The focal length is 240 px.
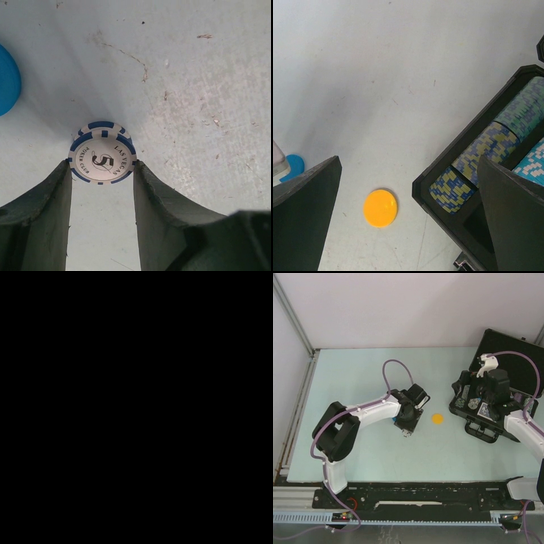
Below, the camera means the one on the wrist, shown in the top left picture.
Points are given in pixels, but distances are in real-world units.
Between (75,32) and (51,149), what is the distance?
7.9 centimetres

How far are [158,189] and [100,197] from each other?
106 mm

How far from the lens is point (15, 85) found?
0.425 feet

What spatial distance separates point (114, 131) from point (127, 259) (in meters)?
0.170

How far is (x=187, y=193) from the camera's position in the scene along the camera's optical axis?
0.646 feet

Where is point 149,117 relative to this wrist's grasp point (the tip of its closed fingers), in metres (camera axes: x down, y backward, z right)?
(-0.030, -0.006, 0.028)

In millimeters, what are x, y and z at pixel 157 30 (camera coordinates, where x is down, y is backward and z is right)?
(-53, -126, 11)

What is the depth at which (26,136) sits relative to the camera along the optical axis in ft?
0.503

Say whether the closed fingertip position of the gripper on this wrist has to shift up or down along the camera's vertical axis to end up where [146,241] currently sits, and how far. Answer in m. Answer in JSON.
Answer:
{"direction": "down", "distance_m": 0.023}

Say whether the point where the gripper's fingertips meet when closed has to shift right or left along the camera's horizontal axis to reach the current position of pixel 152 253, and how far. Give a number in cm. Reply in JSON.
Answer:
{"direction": "right", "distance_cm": 2.6}

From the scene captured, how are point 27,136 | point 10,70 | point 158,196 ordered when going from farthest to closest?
point 27,136 > point 10,70 > point 158,196

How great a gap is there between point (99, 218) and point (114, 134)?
4.12 inches

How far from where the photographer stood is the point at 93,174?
0.473 feet

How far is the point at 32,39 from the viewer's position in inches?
4.75

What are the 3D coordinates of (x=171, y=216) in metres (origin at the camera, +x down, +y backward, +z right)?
(0.022, -0.067, 0.009)

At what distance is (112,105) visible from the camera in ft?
0.483

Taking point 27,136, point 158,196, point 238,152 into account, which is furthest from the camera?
point 238,152

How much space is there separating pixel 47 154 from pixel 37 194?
3.18 inches

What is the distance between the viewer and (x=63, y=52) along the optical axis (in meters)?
0.126

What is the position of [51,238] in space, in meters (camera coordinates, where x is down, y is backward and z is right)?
(0.035, -0.079, -0.029)

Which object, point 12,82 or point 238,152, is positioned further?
point 238,152

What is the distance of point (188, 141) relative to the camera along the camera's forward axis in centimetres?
16.8

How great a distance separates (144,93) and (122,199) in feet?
0.301

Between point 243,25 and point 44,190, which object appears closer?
point 44,190

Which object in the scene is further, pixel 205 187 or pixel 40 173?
pixel 205 187

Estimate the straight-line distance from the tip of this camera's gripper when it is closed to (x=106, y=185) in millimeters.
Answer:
42

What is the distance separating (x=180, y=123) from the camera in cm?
15.9
